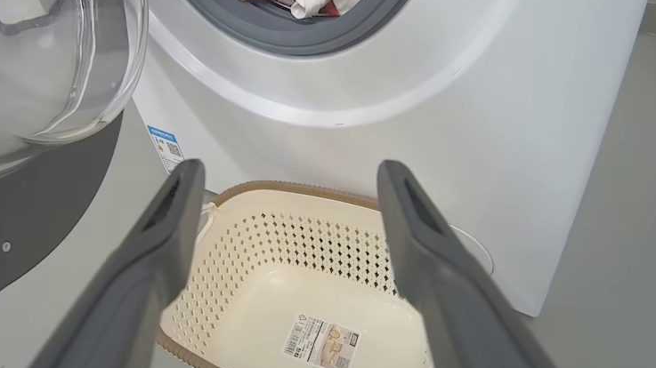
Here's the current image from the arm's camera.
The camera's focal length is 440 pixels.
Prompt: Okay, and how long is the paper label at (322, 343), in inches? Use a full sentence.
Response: End to end, the paper label at (322, 343) spans about 3.3 inches.

